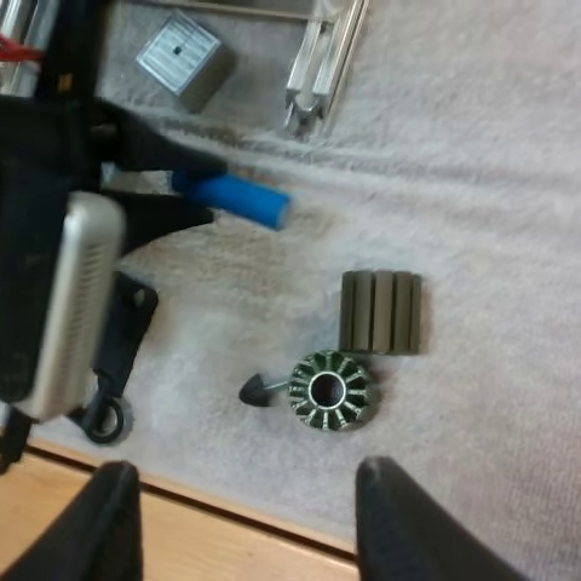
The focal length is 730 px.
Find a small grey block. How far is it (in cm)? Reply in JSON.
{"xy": [184, 55], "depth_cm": 43.2}
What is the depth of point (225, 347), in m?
0.428
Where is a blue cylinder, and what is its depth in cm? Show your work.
Location: (237, 200)
Endpoints: (171, 174), (287, 213)
Apparent size = sqrt((287 - 171)^2 + (213 - 174)^2) = 122 px
True size ≈ 6.2 cm
Distance from the camera = focal length * true size / apparent size = 730 * 6.2 / 122 = 37.1 cm
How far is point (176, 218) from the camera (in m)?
0.354
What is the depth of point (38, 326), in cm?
25.2
